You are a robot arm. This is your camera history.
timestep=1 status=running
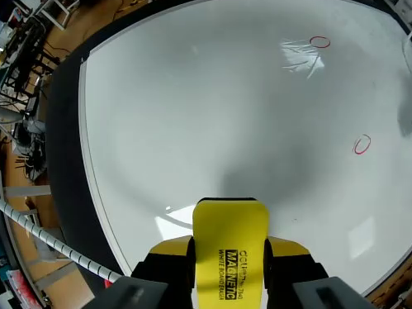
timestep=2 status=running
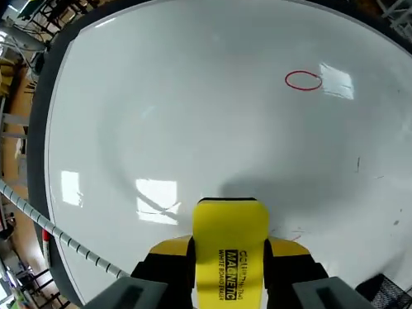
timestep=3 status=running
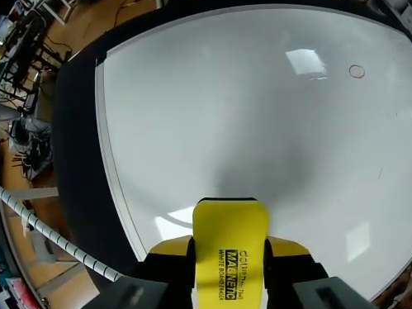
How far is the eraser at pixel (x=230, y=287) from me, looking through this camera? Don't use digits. Eight centimetres.
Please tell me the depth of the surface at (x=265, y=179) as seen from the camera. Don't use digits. Seventeen centimetres.
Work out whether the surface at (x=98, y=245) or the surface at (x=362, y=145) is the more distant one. The surface at (x=98, y=245).
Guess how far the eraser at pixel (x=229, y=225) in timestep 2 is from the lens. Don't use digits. Nine centimetres.
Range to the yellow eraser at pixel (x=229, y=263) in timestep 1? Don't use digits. Nine centimetres.
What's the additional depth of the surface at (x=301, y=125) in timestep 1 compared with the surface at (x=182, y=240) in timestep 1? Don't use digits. Eight centimetres.
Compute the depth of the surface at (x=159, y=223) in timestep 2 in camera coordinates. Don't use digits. Seventeen centimetres.
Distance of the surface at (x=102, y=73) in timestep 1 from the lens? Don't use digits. Twenty-two centimetres.
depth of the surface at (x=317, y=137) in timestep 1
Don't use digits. Seventeen centimetres.
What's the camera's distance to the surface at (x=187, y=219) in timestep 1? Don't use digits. Eighteen centimetres.
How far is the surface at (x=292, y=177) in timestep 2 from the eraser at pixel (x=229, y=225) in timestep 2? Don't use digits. Nine centimetres.
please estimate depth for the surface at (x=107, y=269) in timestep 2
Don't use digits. Eighteen centimetres.
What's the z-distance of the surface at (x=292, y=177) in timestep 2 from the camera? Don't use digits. Fifteen centimetres.
